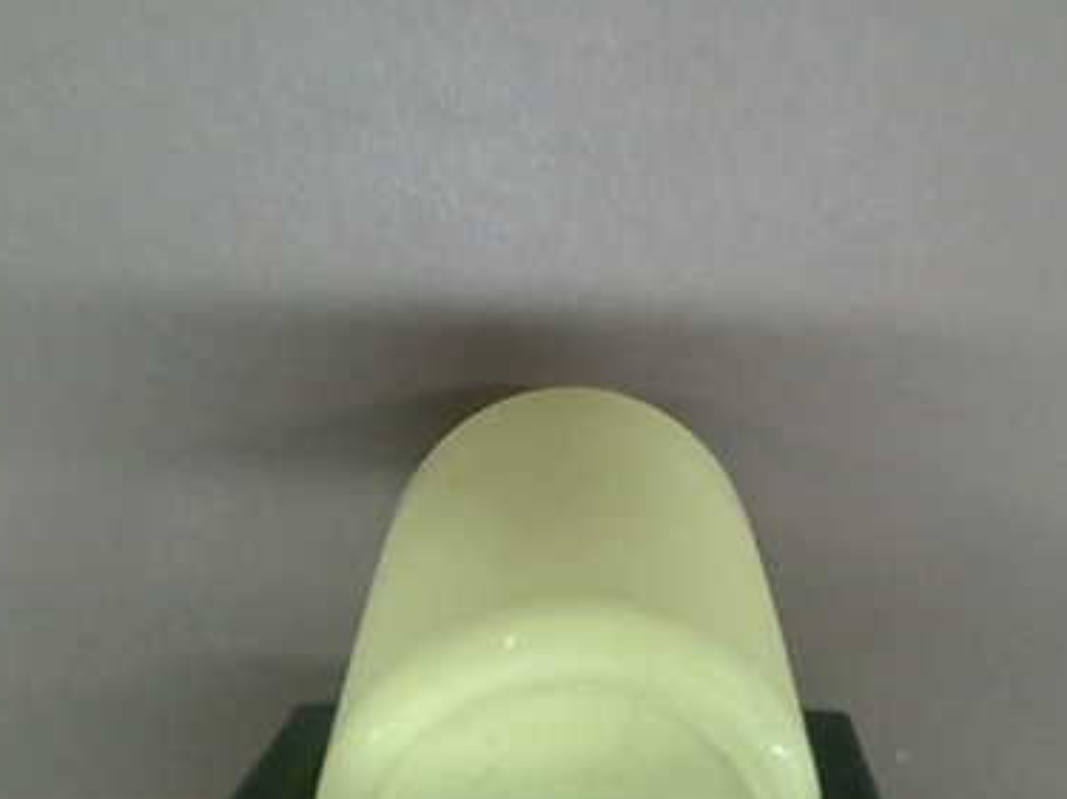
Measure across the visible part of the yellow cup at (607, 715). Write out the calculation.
True size ~ 5.2 cm
Endpoints: (340, 715), (800, 715)
Size in pixels = 800 - 340 = 460 px
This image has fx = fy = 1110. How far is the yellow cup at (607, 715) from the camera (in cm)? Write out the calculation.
Distance = focal length * true size / size in pixels = 1110 * 5.2 / 460 = 12.5 cm
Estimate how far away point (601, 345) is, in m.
0.20
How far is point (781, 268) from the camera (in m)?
0.21
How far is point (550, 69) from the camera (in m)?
0.20
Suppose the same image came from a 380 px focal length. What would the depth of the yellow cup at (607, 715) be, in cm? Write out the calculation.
Distance = focal length * true size / size in pixels = 380 * 5.2 / 460 = 4.3 cm
